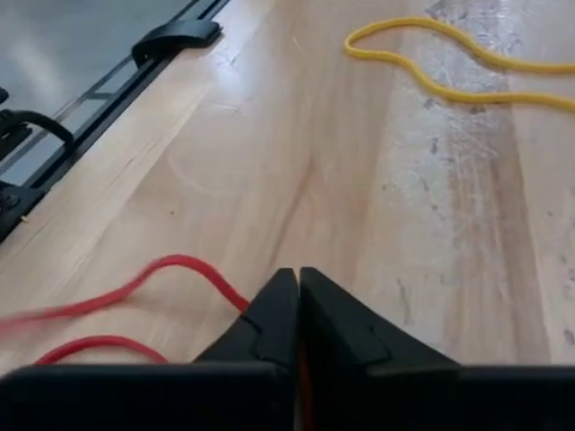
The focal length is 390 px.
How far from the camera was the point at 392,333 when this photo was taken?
0.070 meters

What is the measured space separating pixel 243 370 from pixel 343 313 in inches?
1.78

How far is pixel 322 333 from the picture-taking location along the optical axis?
0.078 metres

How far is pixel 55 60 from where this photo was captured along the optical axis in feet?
5.808

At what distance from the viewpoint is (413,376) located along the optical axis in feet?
0.147

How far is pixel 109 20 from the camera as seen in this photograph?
77.78 inches

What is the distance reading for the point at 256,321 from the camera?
7.2cm

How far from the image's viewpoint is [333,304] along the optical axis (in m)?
0.081

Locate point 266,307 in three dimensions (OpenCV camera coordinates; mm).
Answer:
(-4, 19, 79)

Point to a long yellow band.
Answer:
(480, 97)

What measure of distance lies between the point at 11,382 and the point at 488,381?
0.140ft

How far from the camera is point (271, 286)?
0.299 feet

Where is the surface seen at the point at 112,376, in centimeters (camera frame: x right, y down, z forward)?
(-1.6, 1.4, 3.3)

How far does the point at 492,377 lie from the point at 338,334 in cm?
3.5
